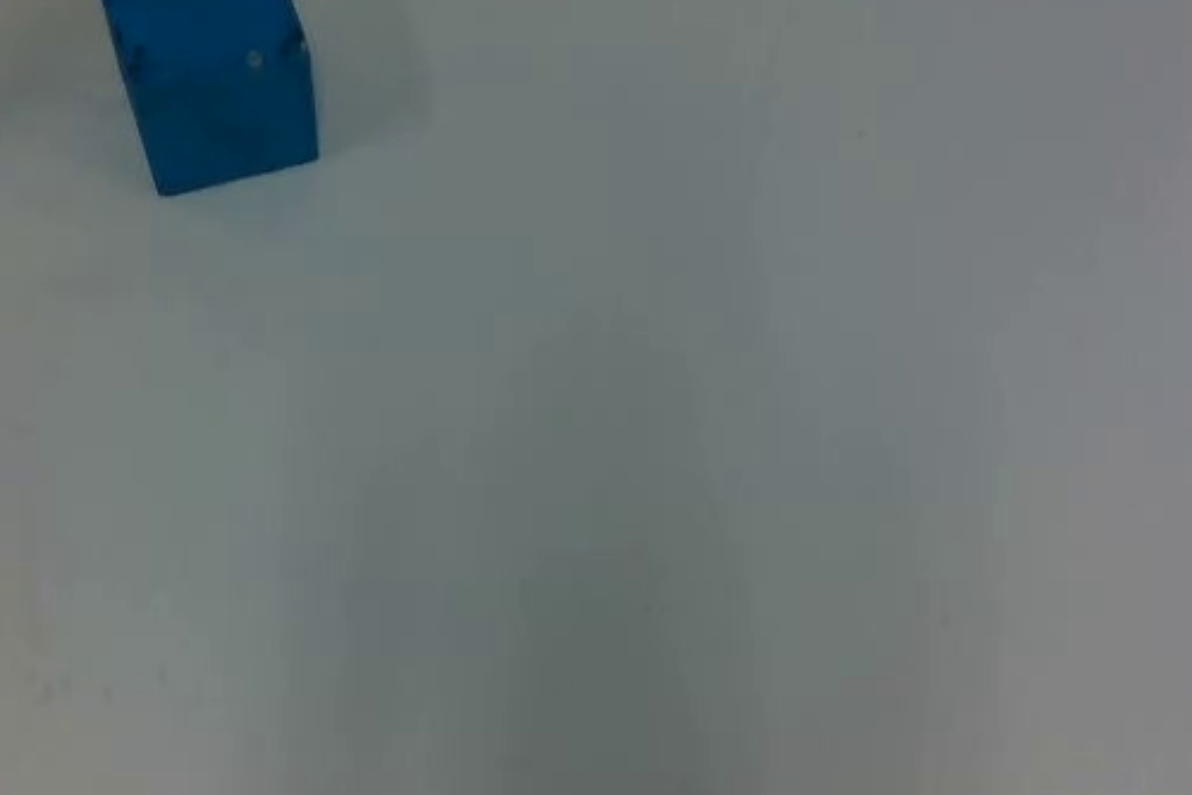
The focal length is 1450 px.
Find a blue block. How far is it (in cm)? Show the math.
Location: (209, 39)
Edge pixels: (125, 78), (302, 31)
Size in pixels = sqrt((302 - 125)^2 + (78 - 31)^2) = 183 px
Physical size ≈ 4.8 cm
Distance = focal length * physical size / size in pixels = 1450 * 4.8 / 183 = 38.0 cm
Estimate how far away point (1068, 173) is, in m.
0.437
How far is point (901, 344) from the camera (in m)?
0.412
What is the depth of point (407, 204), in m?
0.426
